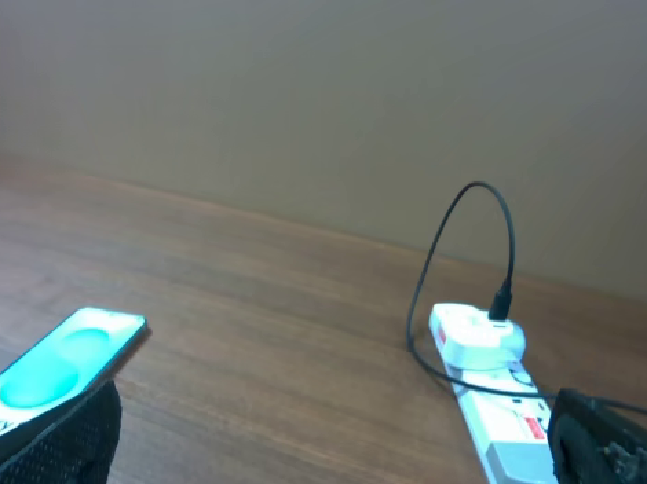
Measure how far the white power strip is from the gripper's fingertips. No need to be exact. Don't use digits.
Twenty-nine centimetres
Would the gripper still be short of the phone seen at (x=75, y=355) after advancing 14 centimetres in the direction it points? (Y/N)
Y
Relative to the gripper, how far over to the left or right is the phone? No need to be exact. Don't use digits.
Left twenty-one centimetres
